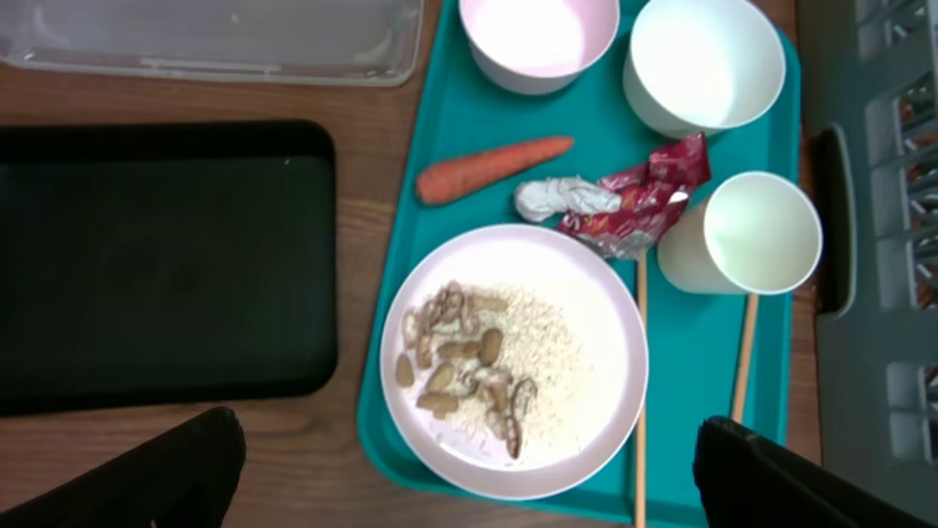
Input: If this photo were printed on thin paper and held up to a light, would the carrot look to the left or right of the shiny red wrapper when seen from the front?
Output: left
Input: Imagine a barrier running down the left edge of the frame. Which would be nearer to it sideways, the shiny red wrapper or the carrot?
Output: the carrot
